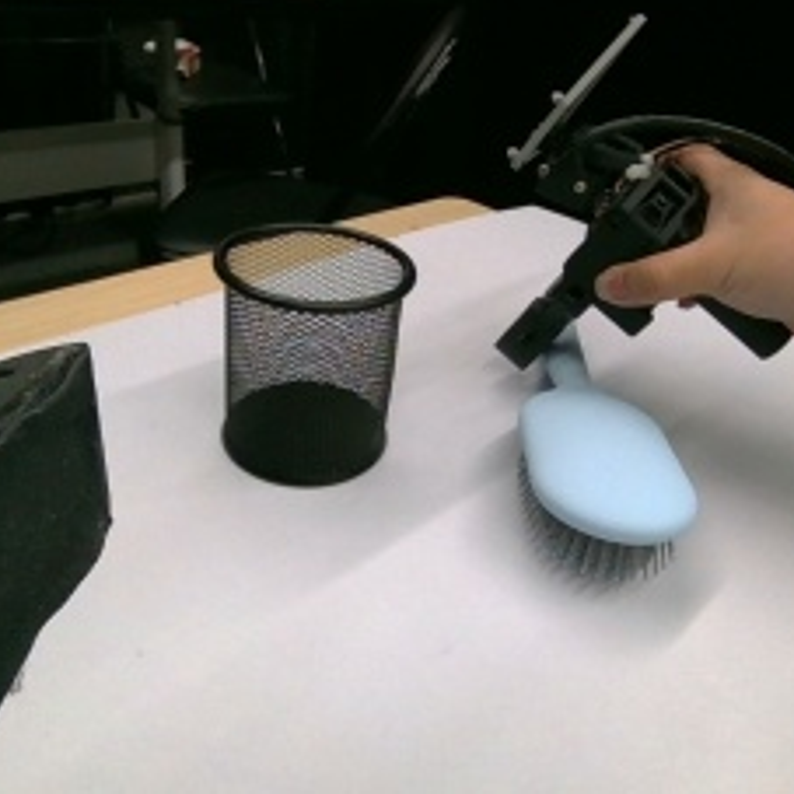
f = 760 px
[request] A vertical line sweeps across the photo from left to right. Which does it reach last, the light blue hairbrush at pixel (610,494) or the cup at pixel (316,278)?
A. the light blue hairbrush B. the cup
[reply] A
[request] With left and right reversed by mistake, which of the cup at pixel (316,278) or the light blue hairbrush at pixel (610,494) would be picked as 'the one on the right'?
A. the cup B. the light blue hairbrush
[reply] A
